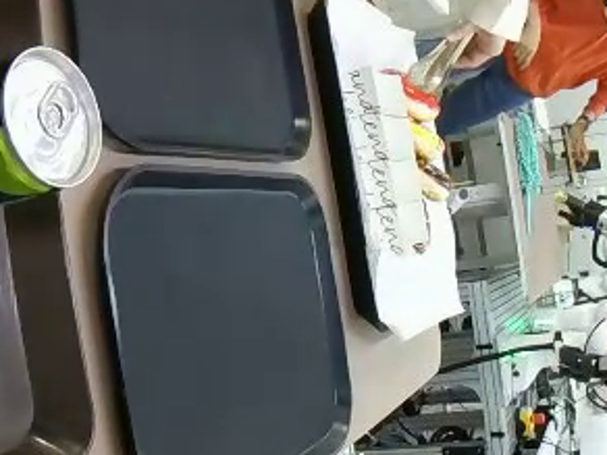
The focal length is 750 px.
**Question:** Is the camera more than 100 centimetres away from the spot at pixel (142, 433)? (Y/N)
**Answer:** N

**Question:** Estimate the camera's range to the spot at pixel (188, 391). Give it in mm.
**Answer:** The distance between the lens and the spot at pixel (188, 391) is 509 millimetres.

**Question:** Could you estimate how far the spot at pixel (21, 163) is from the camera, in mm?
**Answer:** From the viewpoint of this photo, the spot at pixel (21, 163) is 239 millimetres away.

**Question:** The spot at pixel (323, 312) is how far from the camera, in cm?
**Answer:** Measured from the camera, the spot at pixel (323, 312) is 73.4 centimetres away.

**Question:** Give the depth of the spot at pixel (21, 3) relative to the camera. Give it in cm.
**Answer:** Along the camera's viewing axis, the spot at pixel (21, 3) is 37.9 centimetres out.

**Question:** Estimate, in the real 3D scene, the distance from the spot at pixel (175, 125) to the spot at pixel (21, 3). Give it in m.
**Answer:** The distance separating the spot at pixel (175, 125) and the spot at pixel (21, 3) is roughly 0.180 metres.

